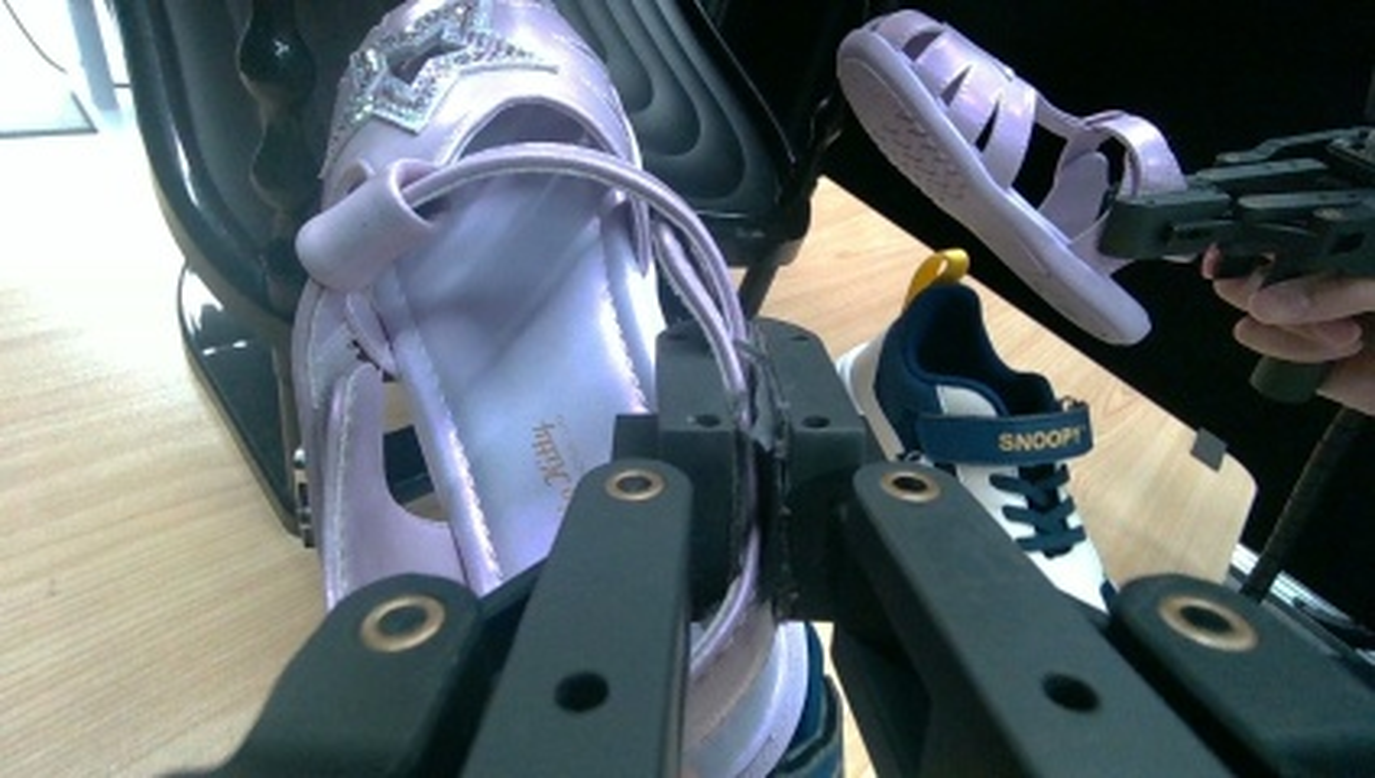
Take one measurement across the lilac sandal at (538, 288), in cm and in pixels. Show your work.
Actual size ≈ 7.4 cm
Edge pixels: (298, 315), (724, 268)
Apparent size = √((724 − 298)² + (315 − 268)²) = 429 px
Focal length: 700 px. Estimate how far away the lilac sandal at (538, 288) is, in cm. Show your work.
Distance from the camera = focal length × actual size ÷ apparent size = 700 × 7.4 ÷ 429 = 12.1 cm
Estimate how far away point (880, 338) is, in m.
0.368
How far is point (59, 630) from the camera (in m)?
0.219
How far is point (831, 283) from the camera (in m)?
0.528
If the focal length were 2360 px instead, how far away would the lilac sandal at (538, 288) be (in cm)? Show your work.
Distance from the camera = focal length × actual size ÷ apparent size = 2360 × 7.4 ÷ 429 = 40.7 cm
